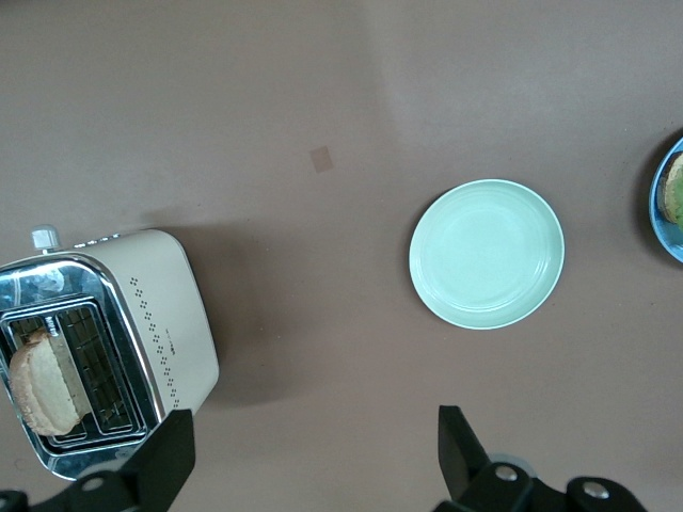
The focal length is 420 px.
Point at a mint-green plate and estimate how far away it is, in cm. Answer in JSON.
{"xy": [487, 245], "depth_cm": 54.9}
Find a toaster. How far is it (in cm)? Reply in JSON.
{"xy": [117, 293], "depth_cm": 40.2}
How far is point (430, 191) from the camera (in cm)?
54.3
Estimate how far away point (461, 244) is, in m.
0.55
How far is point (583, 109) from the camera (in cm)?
51.3
